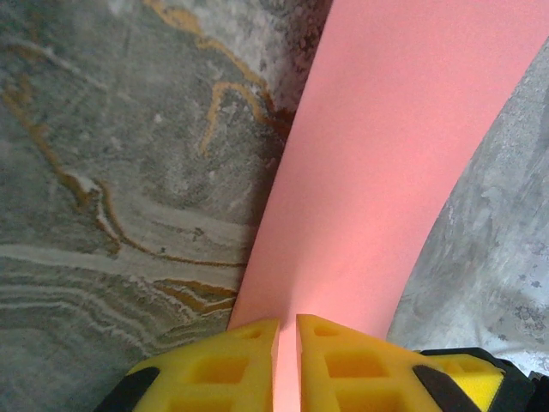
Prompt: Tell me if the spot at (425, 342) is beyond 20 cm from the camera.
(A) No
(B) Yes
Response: (B)

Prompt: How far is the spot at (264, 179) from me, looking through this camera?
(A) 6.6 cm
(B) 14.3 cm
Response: (A)

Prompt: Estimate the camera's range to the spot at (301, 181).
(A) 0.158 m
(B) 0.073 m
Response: (B)

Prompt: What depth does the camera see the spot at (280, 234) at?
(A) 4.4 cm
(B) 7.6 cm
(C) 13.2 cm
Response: (B)

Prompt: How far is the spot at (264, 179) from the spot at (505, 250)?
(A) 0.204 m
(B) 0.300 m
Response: (B)

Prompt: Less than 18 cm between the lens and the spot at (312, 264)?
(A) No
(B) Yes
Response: (B)

